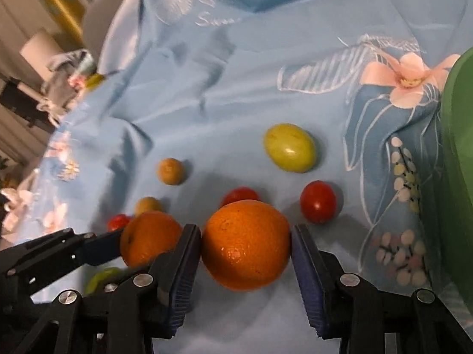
Question: Planning a pinch grasp on the yellow-green fruit @ (288, 145): how wide is it?
(A) 2 centimeters
(B) 1 centimeter
(C) 4 centimeters
Answer: (C)

Question: Hey, which is nearer the camera, the blue floral cloth or the yellow-green fruit @ (288, 145)?
(A) the blue floral cloth
(B) the yellow-green fruit
Answer: (B)

Question: Tell me if the red fruit @ (316, 200) would slide into a 4 centimeters opening without touching the sides.
(A) No
(B) Yes
Answer: (B)

